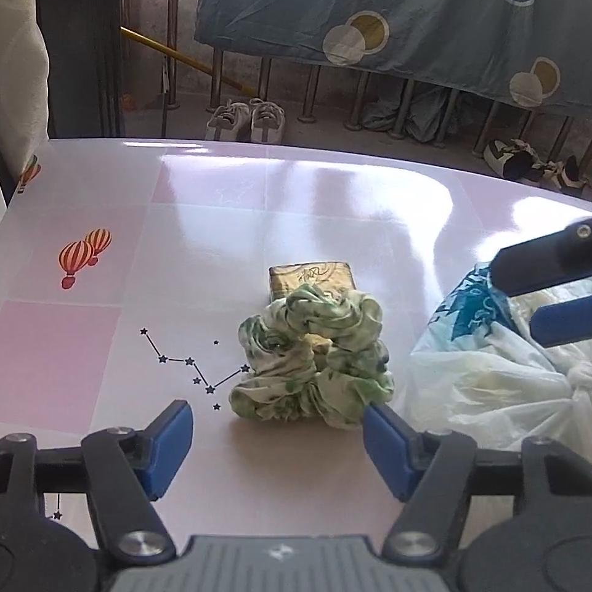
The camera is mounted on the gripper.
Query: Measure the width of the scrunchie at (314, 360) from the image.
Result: about 7.6 cm
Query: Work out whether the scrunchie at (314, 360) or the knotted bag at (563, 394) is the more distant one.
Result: the scrunchie
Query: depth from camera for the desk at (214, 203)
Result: about 37.5 cm
